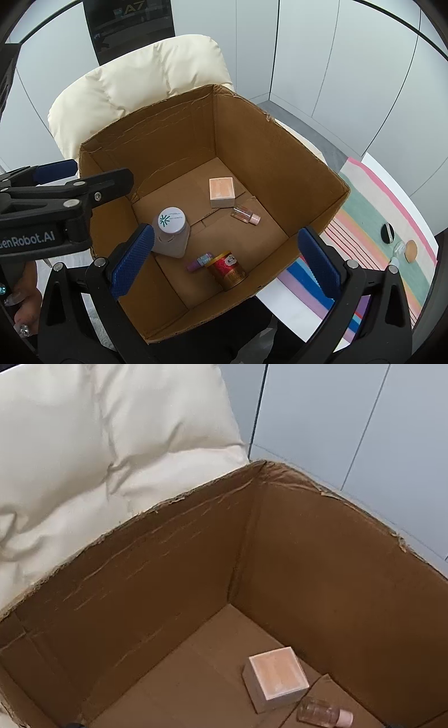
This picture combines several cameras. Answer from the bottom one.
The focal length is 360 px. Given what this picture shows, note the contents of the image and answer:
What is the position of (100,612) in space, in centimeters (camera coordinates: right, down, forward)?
(-9.5, 4.8, 25.7)

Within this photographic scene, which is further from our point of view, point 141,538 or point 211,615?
point 211,615

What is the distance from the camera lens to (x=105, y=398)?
1.210 ft

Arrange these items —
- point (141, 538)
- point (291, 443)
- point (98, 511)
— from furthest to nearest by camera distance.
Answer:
point (291, 443)
point (98, 511)
point (141, 538)

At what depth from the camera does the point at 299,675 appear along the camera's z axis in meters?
0.342

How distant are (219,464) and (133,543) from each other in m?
0.241

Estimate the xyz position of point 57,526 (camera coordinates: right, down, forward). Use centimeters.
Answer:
(-18.1, -2.9, 36.3)

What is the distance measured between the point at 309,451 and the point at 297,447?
2.19 inches

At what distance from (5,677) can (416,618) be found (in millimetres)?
320

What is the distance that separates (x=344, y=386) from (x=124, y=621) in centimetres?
111.1

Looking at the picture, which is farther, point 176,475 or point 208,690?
point 176,475

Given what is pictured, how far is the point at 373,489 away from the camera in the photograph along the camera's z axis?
3.958 feet

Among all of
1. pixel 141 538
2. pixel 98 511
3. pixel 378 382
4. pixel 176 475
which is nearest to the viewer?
pixel 141 538

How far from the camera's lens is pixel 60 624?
0.723 ft

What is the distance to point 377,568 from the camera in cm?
28.6

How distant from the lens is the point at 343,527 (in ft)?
0.963

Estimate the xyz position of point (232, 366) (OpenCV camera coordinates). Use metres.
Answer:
(0.024, -0.610, 1.090)

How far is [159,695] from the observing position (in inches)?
14.08

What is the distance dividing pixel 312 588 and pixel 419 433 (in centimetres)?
92.6

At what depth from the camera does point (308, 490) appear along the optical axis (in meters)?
0.301

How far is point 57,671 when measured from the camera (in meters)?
0.242

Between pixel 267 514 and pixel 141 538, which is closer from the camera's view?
pixel 141 538

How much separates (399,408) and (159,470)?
0.913 m
